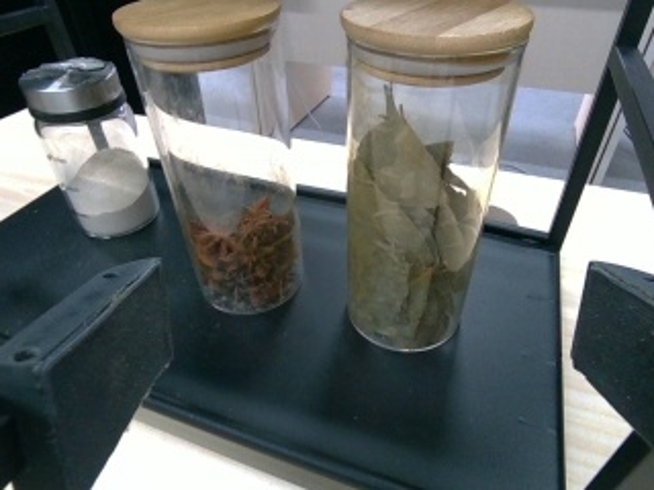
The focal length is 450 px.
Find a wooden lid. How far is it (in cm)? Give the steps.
Location: (411, 27)
Edges: (346, 28), (530, 28)
Apparent span = 530 − 346 = 184 px
True span ≈ 6.0 cm
Distance from the camera = focal length × true span ÷ apparent span = 450 × 6.0 ÷ 184 = 14.7 cm
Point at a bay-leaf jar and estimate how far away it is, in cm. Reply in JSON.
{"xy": [438, 47], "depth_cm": 13.8}
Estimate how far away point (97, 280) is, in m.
0.081
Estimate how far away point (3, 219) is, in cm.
33.6
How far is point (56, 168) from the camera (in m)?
0.283
